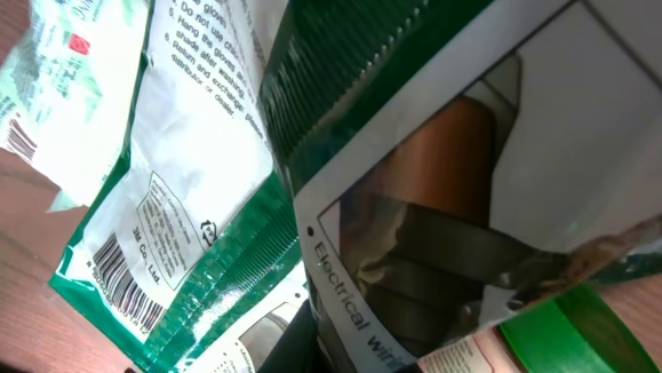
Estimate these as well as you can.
### Depth-wise, which is further back, the surface at (x=119, y=309) or the surface at (x=22, y=143)? Reply in plain English.
Probably the surface at (x=119, y=309).

### I'd like the distance from the camera to the surface at (x=20, y=338). Round it. Reply in plain English.
0.25 m or so.

### How far away from the viewer does the surface at (x=300, y=367) sit? Round it. Reply in plain English.
0.06 m, roughly.

### How far into the scene is the surface at (x=124, y=258), counting from the camera? Round it. Reply in plain English.
It's about 0.15 m away.

### What's the camera depth reading for the surface at (x=556, y=343)? Round it. Reply in plain English.
That's 0.13 m.

### i need the depth for the surface at (x=21, y=36)
Round it. Reply in plain English.
Somewhere near 0.14 m.

